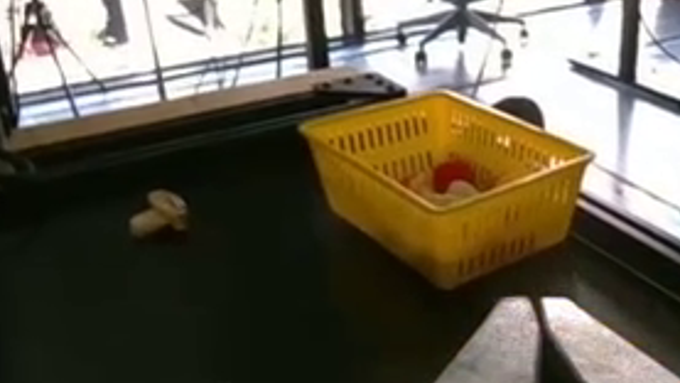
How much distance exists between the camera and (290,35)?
3.44 m

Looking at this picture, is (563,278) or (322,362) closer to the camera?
(322,362)

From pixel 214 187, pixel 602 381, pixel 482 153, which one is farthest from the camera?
pixel 214 187

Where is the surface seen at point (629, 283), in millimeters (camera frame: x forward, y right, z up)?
(410, 156, -50)

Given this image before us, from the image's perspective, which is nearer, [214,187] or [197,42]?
[214,187]

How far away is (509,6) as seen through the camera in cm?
406.3

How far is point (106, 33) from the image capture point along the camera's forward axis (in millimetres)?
3472

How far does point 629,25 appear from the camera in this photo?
3240mm

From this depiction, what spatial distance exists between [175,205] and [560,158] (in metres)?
0.24

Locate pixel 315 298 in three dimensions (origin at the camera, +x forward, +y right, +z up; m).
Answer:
(0.432, -0.011, -0.057)

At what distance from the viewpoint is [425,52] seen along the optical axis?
3.75 m

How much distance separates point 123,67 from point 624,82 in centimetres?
210.6

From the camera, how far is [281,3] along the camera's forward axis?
3.36 metres

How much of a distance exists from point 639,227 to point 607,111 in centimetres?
276.2

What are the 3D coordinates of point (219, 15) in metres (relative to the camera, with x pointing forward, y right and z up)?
(3.491, -0.490, 0.742)

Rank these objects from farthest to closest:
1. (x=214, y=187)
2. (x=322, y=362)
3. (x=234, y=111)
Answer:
(x=234, y=111) → (x=214, y=187) → (x=322, y=362)

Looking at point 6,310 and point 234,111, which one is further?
point 234,111

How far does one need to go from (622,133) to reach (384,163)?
98.11 inches

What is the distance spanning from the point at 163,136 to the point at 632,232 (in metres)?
0.37

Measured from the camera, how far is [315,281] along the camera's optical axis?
44.8cm

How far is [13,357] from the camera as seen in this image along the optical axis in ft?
1.36

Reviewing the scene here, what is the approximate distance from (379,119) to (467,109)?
0.06 m

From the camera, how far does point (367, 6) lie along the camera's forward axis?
12.329 feet
